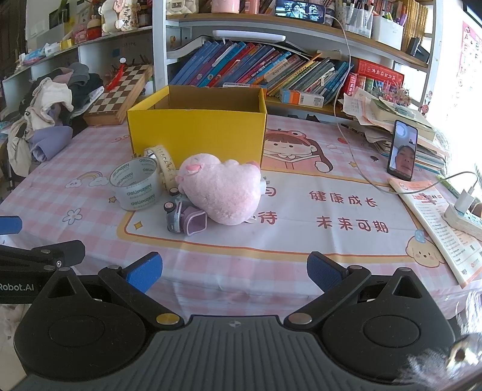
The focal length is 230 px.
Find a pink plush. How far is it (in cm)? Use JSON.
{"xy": [225, 189], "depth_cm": 25.6}
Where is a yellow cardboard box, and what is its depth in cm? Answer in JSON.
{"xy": [221, 122], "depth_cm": 33.8}
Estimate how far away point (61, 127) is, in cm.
46.2
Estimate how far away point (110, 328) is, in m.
0.047
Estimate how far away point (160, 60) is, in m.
0.595
